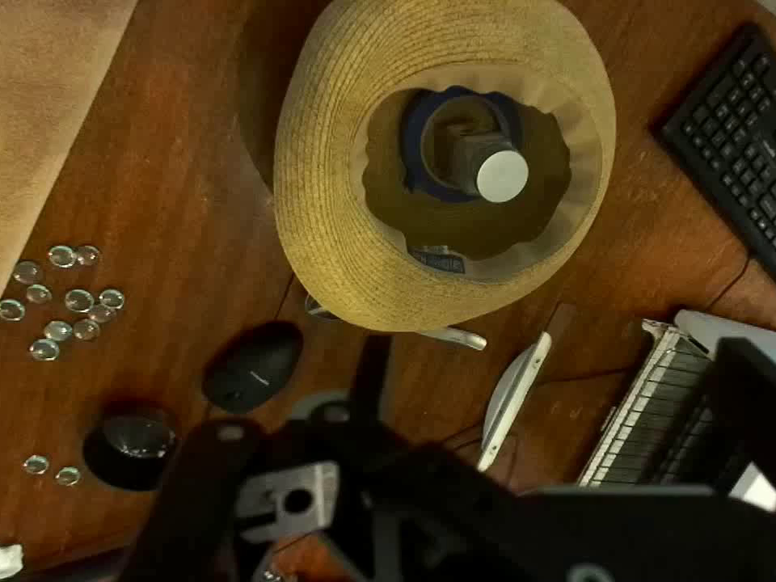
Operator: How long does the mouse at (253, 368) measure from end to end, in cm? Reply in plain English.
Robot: 10.8 cm, roughly.
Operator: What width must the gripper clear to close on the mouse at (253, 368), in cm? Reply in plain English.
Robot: Probably around 6.8 cm.
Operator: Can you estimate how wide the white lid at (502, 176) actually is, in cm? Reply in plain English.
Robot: Approximately 4.2 cm.
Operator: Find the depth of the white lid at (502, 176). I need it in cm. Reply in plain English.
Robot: Roughly 45.7 cm from the viewpoint.
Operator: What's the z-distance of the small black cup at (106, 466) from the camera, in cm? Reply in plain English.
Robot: Looks like 56.0 cm.
